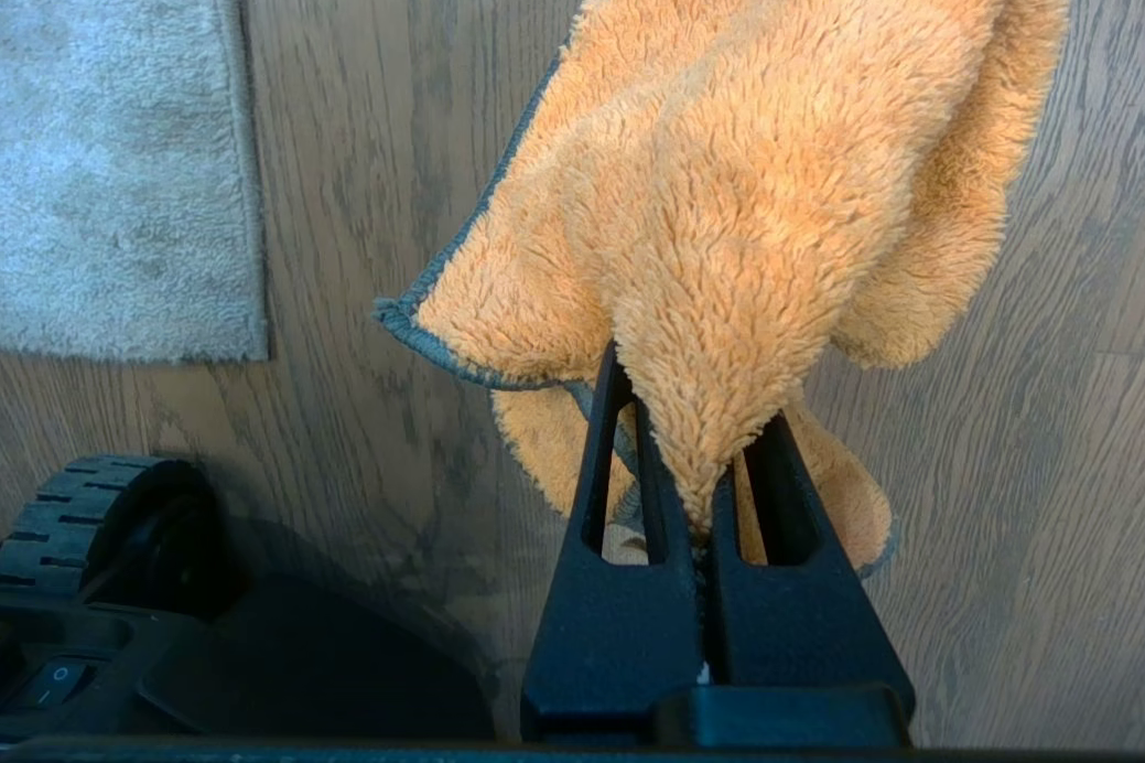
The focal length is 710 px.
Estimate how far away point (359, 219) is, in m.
0.435
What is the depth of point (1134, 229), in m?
0.419
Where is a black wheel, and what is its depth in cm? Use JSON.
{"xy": [105, 491], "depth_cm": 41.7}
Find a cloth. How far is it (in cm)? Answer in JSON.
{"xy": [85, 187], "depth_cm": 41.1}
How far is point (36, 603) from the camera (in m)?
0.372
